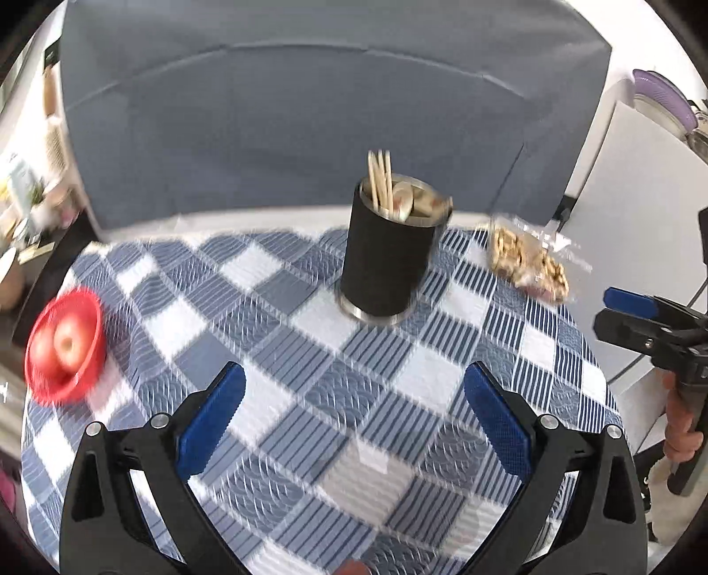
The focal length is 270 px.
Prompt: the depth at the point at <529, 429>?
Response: 0.062 metres.

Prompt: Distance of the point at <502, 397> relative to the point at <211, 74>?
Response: 0.492 metres.

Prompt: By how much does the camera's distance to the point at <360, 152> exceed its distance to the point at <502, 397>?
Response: 0.358 metres.

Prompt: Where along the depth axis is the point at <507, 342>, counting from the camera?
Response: 0.361 metres.

